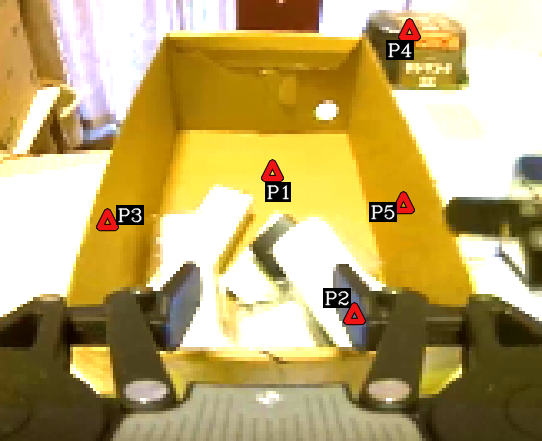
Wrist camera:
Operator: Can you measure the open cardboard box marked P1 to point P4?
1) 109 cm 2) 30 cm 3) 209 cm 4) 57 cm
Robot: 2
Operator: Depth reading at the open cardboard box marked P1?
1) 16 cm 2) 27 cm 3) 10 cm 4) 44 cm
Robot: 4
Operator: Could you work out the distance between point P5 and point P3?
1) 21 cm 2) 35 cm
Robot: 1
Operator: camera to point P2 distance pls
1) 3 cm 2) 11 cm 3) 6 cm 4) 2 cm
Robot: 2
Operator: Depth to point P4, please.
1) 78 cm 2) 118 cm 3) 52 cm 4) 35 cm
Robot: 3
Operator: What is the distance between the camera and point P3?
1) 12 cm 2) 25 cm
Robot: 2
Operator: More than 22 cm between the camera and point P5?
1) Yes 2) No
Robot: 1
